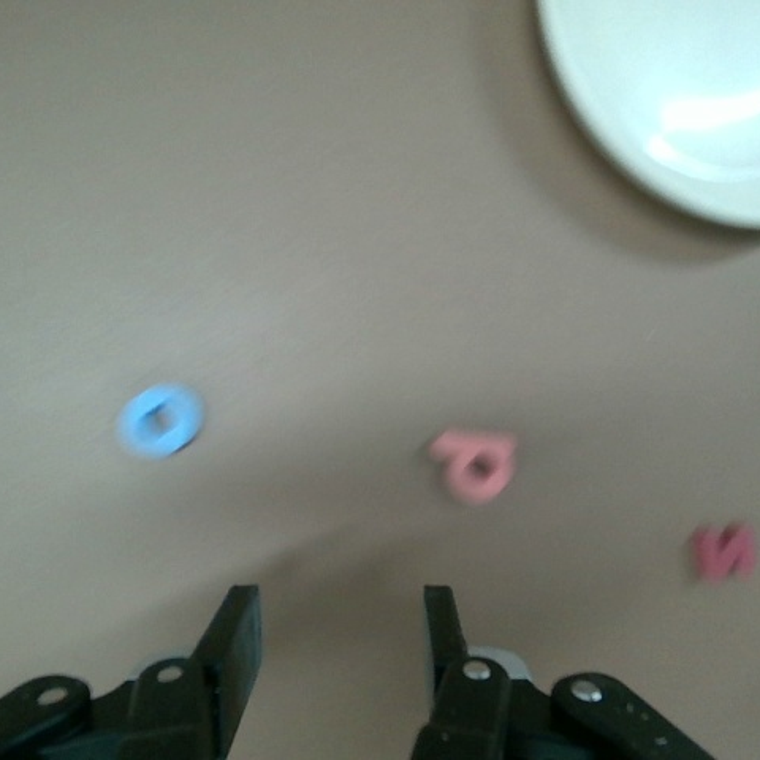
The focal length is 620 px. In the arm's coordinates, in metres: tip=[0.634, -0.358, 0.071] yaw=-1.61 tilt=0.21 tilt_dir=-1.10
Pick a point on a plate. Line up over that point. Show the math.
Plate: pixel (738, 106)
Spot straight below the gripper: (316, 544)
Error right in the picture ≈ 0.201 m
Error up in the picture ≈ 0.193 m
Picture right, in the arm's axes = (cos(yaw), sin(yaw)) = (cos(-1.61), sin(-1.61)) = (-0.039, -0.999)
Picture up, in the arm's axes = (-sin(yaw), cos(yaw)) = (0.999, -0.039)
Move = error right × picture right + error up × picture up = 0.201 × (-0.039, -0.999) + 0.193 × (0.999, -0.039) = (0.185, -0.208) m
New position = tip + move = (0.634, -0.358) + (0.185, -0.208) = (0.819, -0.566) m
Distance to move = √(0.185² + (-0.208)²) = 0.278 m
Lined up before moving (within 0.02 m)? 0.278 ≥ 0.02, so no
